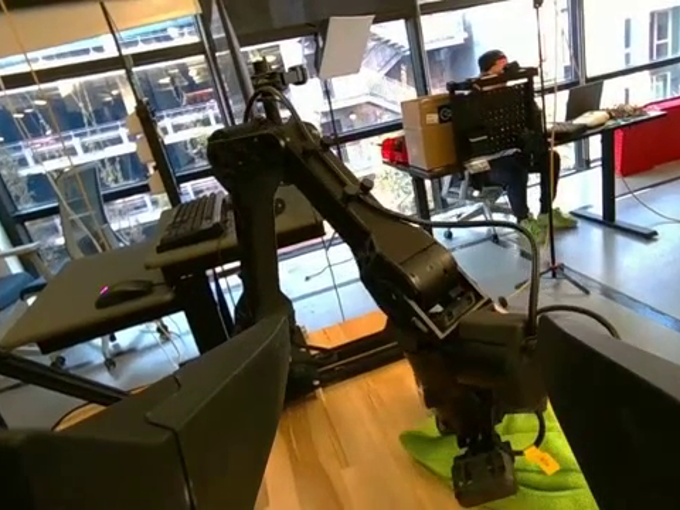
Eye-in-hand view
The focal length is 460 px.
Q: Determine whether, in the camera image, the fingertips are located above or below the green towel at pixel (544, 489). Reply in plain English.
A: The fingertips appear above the green towel at pixel (544, 489) in the camera image.
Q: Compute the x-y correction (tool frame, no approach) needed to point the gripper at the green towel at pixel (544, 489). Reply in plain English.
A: In the plane at right angles to the fingers, the tool must move to align with the green towel by 0.155 meters to the right and 0.320 meters down.
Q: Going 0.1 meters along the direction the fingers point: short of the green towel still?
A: Yes.
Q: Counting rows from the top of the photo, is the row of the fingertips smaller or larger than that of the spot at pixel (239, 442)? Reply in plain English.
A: The row number is smaller for the fingertips.
